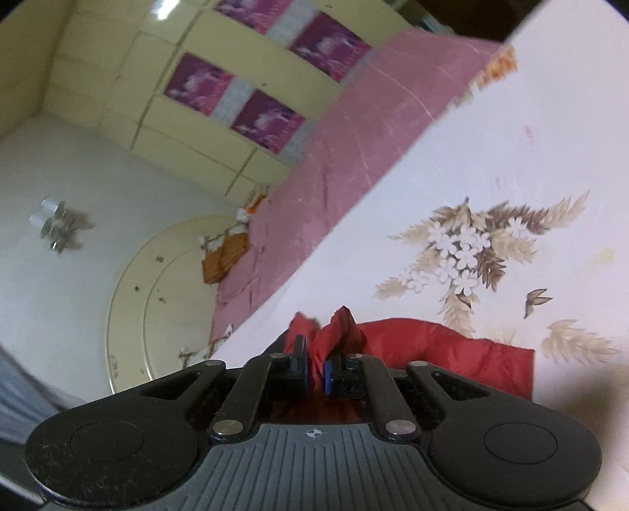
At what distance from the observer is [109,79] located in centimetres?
149.9

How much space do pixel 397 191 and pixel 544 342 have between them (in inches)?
9.99

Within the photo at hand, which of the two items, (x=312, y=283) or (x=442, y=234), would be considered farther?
(x=312, y=283)

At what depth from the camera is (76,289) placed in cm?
122.9

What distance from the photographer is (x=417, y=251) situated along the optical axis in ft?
0.944

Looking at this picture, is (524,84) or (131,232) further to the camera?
(131,232)

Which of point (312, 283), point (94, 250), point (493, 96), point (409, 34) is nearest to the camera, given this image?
point (493, 96)

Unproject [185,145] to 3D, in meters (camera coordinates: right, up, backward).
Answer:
(-1.067, 1.037, -2.077)

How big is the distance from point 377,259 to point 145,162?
8.142 feet

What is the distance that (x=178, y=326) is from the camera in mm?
1487

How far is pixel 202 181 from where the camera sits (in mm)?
2335

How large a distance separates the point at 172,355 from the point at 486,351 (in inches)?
59.72

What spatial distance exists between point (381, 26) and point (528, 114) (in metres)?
2.073

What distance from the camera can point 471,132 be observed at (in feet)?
0.898

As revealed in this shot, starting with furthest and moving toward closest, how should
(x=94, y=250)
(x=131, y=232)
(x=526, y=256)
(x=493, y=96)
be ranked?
(x=131, y=232), (x=94, y=250), (x=493, y=96), (x=526, y=256)

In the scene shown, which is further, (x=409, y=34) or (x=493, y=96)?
(x=409, y=34)

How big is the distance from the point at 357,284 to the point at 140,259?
1.650 metres

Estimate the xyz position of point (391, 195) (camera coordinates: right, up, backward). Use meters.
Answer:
(0.096, 0.098, -0.359)

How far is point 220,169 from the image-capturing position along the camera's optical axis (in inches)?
89.95

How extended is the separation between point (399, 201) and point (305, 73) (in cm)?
197.7

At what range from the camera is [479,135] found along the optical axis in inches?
10.33

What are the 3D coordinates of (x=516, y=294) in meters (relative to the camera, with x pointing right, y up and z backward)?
(0.149, -0.016, -0.183)

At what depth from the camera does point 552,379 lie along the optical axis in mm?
136
